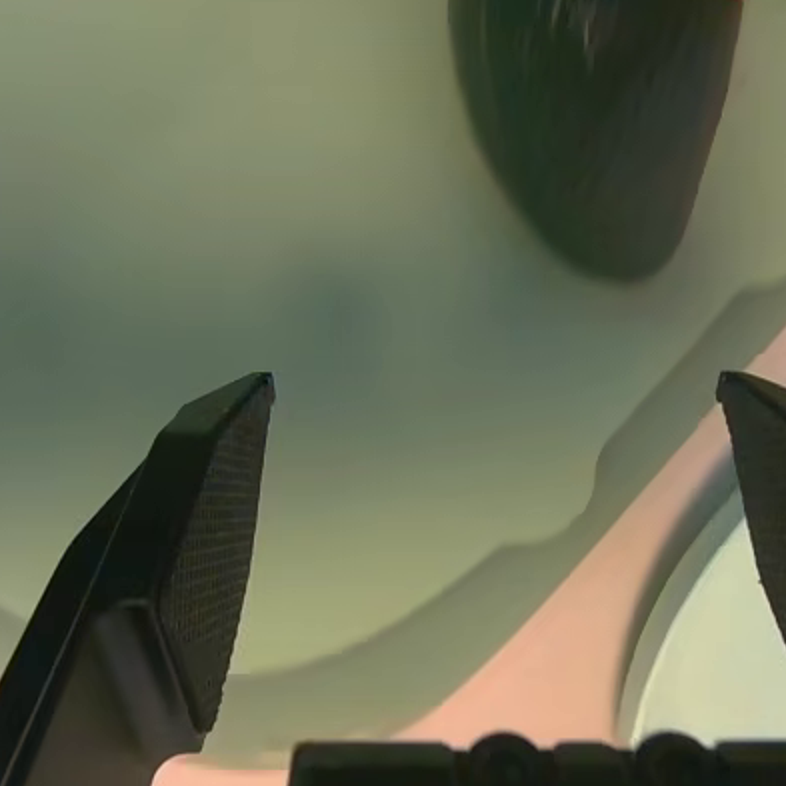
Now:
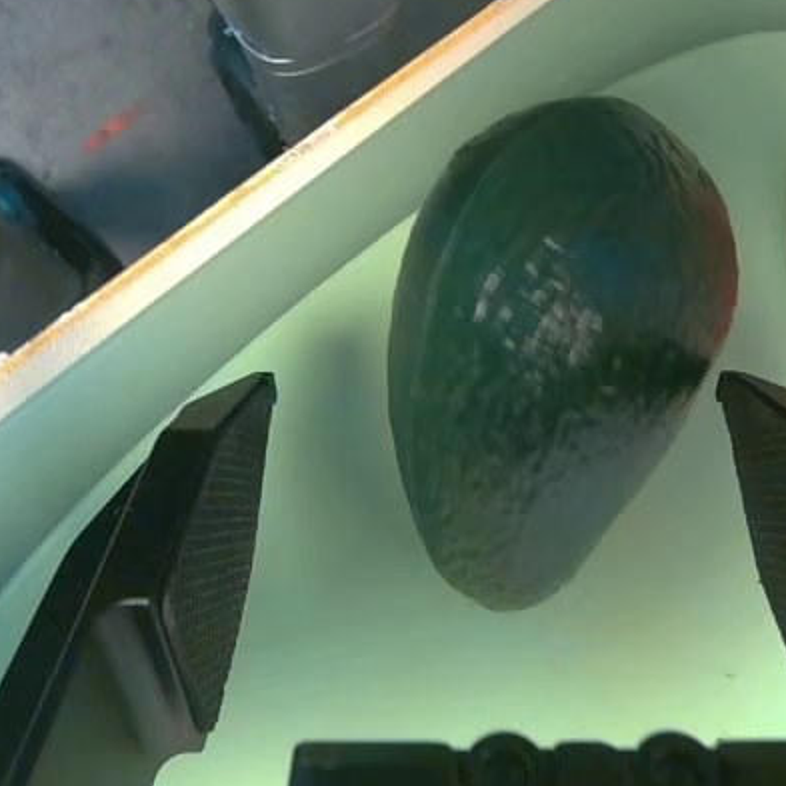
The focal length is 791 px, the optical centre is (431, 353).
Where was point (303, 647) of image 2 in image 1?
[233, 192]
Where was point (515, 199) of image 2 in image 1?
out of view
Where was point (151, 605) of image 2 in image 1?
on the gripper
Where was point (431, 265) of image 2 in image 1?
moved
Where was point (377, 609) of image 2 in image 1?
[301, 152]
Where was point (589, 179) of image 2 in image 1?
out of view
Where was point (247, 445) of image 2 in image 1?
on the gripper
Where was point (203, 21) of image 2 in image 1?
out of view
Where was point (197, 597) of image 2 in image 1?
on the gripper
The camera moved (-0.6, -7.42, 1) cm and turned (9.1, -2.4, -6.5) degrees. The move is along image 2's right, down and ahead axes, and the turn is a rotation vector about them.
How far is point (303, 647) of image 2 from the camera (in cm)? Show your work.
Same point in image 1: (233, 192)
Lens distortion: small
With the camera's turn undone = (233, 192) rotated by (-9.1, 2.4, 6.5) degrees = (283, 302)
Shift in y = 302 − 647 = -345 px
Pixels from centre = 302 − 353 = -51 px
Depth = (focal length × move down − pixels from centre × move ahead) / shift = (791 × (-7.42) − (-51) × 1) / (-345) = (-5869.22 − (-51)) / (-345) = -5818.22 / (-345) = 16.9 cm
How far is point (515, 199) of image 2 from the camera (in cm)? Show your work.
Same point in image 1: out of view, so can't triangulate
Estimated depth ≈ 11.3 cm
